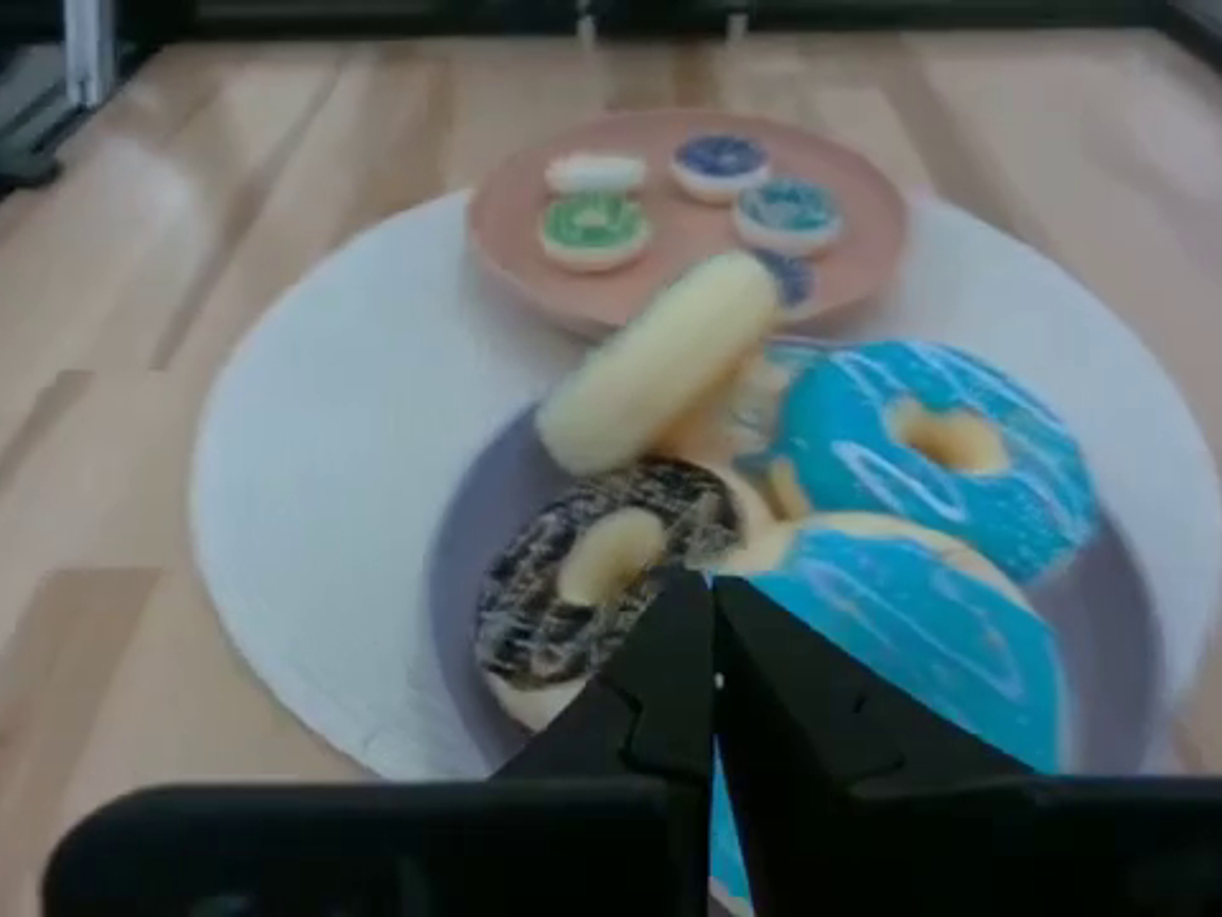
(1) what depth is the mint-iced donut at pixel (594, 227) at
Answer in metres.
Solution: Depth: 0.365 m.
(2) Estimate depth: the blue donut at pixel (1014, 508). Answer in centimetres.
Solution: Roughly 18.8 cm from the viewpoint.
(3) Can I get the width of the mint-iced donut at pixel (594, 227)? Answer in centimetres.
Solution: 4.8 cm
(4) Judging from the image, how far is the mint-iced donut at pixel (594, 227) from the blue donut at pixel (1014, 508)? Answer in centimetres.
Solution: Close to 23.4 cm.
